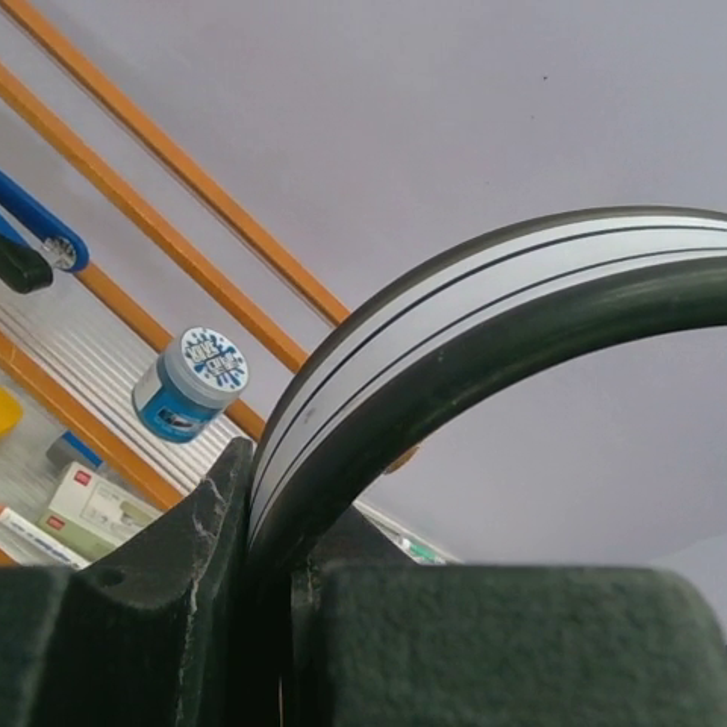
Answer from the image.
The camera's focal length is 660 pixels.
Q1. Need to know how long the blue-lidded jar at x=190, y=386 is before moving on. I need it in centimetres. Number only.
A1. 9

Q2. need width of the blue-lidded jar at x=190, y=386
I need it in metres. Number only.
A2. 0.06

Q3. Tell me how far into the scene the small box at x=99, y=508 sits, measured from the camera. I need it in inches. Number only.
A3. 21

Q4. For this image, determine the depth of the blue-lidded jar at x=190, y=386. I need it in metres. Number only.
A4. 0.47

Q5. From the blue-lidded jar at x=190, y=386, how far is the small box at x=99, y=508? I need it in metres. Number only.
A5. 0.16

